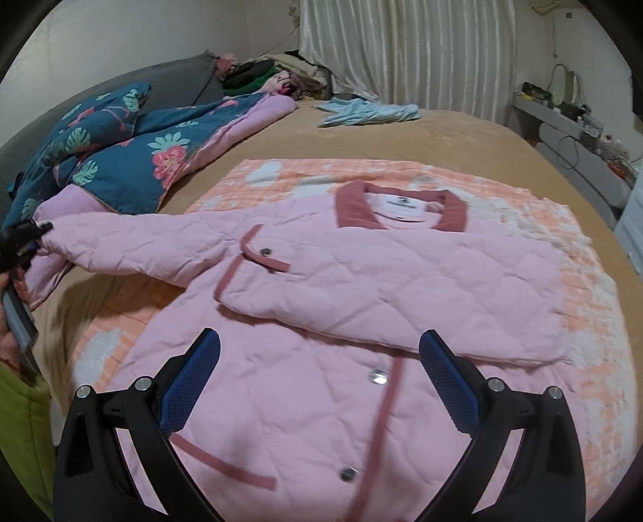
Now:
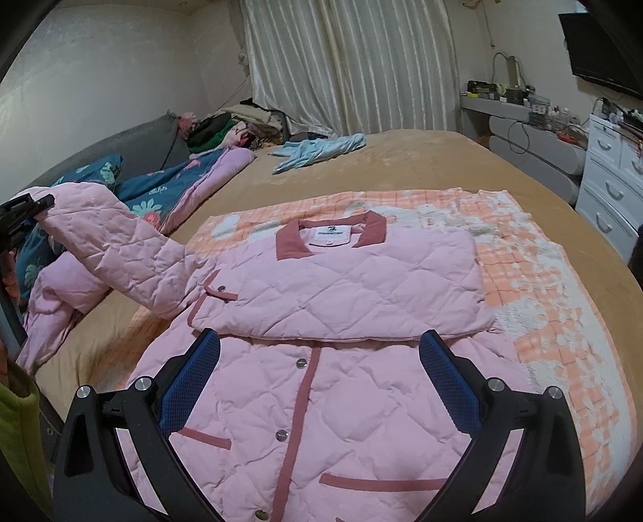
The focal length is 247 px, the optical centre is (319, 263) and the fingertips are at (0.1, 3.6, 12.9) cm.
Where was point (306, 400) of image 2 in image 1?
[383, 429]
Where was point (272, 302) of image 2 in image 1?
[342, 286]
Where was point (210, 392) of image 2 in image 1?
[242, 403]
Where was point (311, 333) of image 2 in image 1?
[399, 340]
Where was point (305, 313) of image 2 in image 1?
[390, 310]
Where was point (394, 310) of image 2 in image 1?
[491, 323]
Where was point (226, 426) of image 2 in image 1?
[268, 458]
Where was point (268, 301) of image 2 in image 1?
[336, 283]
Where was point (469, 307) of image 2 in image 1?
[556, 333]
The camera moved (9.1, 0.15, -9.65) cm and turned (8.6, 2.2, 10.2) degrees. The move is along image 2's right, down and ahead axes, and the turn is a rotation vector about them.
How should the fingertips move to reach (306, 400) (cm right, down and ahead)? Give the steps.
In image 1: (383, 429)
Lens distortion: too large to triangulate
Depth ≈ 24.8 cm
Right of the camera ≈ -1.5 cm
Down from the camera ≈ 15.5 cm
From the fingertips = (right, down, depth) − fingertips = (-1.5, 15.5, 24.8) − (0.1, 3.6, 12.9) = (-1.6, 11.9, 11.9) cm
Between the fingers? no
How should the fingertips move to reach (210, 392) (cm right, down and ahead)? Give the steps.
In image 1: (242, 403)
Lens distortion: large, but it has little effect on this depth
Without the rotation = (242, 403) rotated by (-8.6, -2.2, -10.2) degrees = (255, 473)
Parallax in y = 473 − 392 = 81 px
Pixels from centre = 473 − 263 = 210 px
Depth = (focal length × move down − pixels from centre × move ahead) ÷ parallax = (247 × 0.15 − 210 × (-9.65)) ÷ 81 = (37.05 − (-2026.5)) ÷ 81 = 2063.55 ÷ 81 = 25.5 cm
Right of the camera ≈ -13.6 cm
Down from the camera ≈ 16.1 cm
From the fingertips = (right, down, depth) − fingertips = (-13.6, 16.1, 25.5) − (0.1, 3.6, 12.9) = (-13.7, 12.5, 12.6) cm
Between the fingers? no
